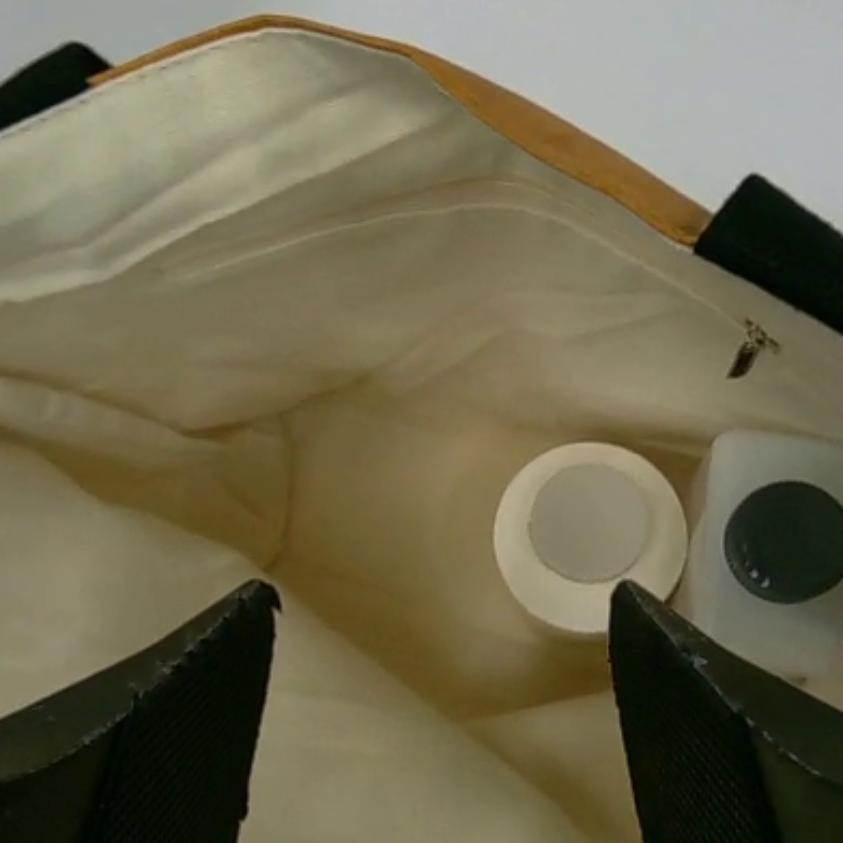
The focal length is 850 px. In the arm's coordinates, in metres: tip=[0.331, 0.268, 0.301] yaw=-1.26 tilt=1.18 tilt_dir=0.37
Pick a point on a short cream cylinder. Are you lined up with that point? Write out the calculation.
Short cream cylinder: pixel (588, 532)
Going straight down, the gripper lands at: (517, 683)
Error right in the picture ≈ 0.031 m
Error up in the picture ≈ 0.041 m
Picture right, in the arm's axes = (cos(yaw), sin(yaw)) = (cos(-1.26), sin(-1.26)) = (0.306, -0.952)
Picture up, in the arm's axes = (-sin(yaw), cos(yaw)) = (0.952, 0.306)
Move = error right * picture right + error up * picture up = 0.031 * (0.306, -0.952) + 0.041 * (0.952, 0.306) = (0.049, -0.017) m
New position = tip + move = (0.331, 0.268) + (0.049, -0.017) = (0.380, 0.251) m
Distance to move = sqrt(0.049^2 + (-0.017)^2) = 0.052 m
Lined up (within 0.02 m)? 0.052 >= 0.02, so no
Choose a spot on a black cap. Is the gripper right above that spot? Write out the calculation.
Black cap: pixel (781, 547)
Going straight down, the gripper lands at: (517, 683)
Error right in the picture ≈ 0.086 m
Error up in the picture ≈ 0.029 m
Picture right, in the arm's axes = (cos(yaw), sin(yaw)) = (cos(-1.26), sin(-1.26)) = (0.306, -0.952)
Picture up, in the arm's axes = (-sin(yaw), cos(yaw)) = (0.952, 0.306)
Move = error right * picture right + error up * picture up = 0.086 * (0.306, -0.952) + 0.029 * (0.952, 0.306) = (0.054, -0.073) m
New position = tip + move = (0.331, 0.268) + (0.054, -0.073) = (0.385, 0.195) m
Distance to move = sqrt(0.054^2 + (-0.073)^2) = 0.091 m
Lined up (within 0.02 m)? 0.091 >= 0.02, so no
